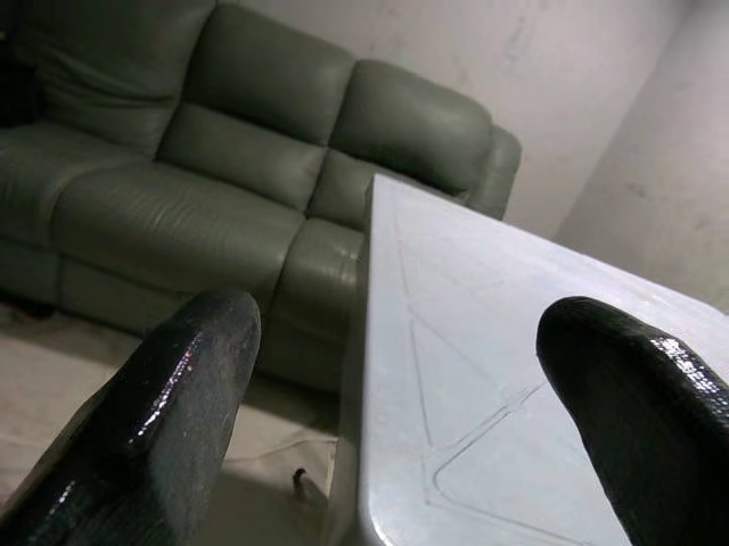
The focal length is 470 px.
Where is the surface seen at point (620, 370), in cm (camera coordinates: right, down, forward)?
(4.2, 1.5, 7.6)

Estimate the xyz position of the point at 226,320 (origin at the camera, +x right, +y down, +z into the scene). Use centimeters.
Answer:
(-2.5, 0.8, 8.4)

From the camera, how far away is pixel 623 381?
7.5cm

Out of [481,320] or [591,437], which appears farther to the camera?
[481,320]

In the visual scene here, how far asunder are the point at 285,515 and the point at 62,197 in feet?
2.630

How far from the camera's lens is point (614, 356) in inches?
3.06

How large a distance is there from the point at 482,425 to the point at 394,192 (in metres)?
0.517

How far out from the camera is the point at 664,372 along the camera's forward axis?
69 mm

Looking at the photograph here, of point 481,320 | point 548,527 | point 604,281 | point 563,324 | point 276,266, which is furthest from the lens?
point 276,266

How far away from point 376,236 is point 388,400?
0.956 ft

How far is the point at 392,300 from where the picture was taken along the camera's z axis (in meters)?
0.371

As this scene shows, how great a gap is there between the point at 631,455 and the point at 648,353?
0.017m

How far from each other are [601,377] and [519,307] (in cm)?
42.3

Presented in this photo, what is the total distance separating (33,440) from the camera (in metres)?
0.867

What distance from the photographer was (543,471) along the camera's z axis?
0.245 meters

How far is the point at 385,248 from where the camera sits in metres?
0.492

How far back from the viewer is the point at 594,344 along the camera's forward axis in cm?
8.3

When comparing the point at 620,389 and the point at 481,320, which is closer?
the point at 620,389

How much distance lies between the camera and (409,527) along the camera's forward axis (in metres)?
0.178

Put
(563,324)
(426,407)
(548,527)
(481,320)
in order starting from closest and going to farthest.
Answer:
1. (563,324)
2. (548,527)
3. (426,407)
4. (481,320)

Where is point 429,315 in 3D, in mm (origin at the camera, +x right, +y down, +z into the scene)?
(52, 32, 376)

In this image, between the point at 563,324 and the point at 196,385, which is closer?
the point at 196,385

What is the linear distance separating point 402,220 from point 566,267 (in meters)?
0.309
